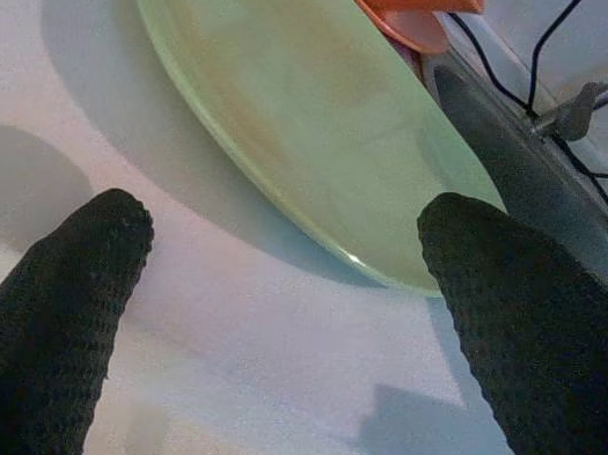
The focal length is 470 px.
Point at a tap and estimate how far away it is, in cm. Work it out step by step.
Location: (568, 120)
Opposite edges: (565, 101), (586, 131)
Apparent size = sqrt((586 - 565)^2 + (131 - 101)^2) = 37 px
Real size ≈ 4.0 cm
Distance from the camera = focal length * real size / apparent size = 470 * 4.0 / 37 = 50.8 cm
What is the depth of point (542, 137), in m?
0.586
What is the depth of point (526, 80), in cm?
58.4
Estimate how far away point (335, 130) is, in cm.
21.5
